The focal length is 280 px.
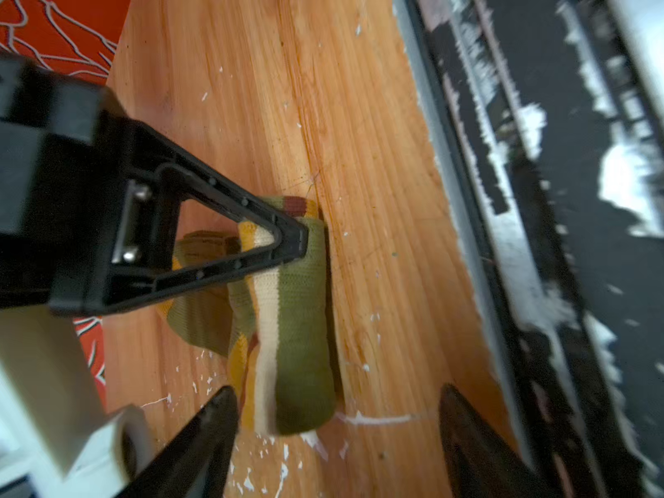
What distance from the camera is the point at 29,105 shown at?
74mm

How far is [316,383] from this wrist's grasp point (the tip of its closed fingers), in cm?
3.3

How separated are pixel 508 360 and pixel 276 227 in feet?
0.333

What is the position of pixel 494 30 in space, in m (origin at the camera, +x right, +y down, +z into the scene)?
(0.059, -0.074, 0.098)

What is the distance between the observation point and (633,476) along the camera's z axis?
7.8 centimetres

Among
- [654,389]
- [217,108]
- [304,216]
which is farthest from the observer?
[217,108]

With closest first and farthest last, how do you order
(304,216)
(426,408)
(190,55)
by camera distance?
1. (426,408)
2. (304,216)
3. (190,55)

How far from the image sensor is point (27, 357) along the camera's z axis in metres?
0.095

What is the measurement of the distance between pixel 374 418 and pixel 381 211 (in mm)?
89

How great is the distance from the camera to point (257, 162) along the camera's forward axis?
0.194 metres

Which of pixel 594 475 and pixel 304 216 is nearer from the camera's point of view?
pixel 594 475

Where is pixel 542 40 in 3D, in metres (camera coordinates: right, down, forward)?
(0.069, -0.064, 0.089)

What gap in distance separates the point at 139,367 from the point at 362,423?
396mm

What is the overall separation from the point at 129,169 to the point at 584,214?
0.486 ft

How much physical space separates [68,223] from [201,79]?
0.222 metres

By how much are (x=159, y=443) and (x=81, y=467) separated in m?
0.313

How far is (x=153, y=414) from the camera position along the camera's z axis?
0.356 meters

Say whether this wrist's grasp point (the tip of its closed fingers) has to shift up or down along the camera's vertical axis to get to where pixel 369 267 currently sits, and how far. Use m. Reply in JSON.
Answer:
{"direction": "up", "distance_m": 0.040}

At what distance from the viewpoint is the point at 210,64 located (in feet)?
0.797

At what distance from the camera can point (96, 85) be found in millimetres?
84

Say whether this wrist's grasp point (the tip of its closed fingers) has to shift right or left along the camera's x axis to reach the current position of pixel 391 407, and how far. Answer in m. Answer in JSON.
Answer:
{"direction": "right", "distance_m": 0.026}

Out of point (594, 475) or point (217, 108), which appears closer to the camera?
point (594, 475)

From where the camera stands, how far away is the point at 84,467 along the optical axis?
9.4 centimetres

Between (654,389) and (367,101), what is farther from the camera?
(367,101)

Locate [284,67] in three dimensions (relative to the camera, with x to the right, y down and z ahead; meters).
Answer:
(-0.030, -0.106, 0.172)

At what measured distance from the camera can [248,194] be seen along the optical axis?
12.2cm

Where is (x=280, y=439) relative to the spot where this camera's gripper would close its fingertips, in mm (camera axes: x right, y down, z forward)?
(-33, 64, 85)
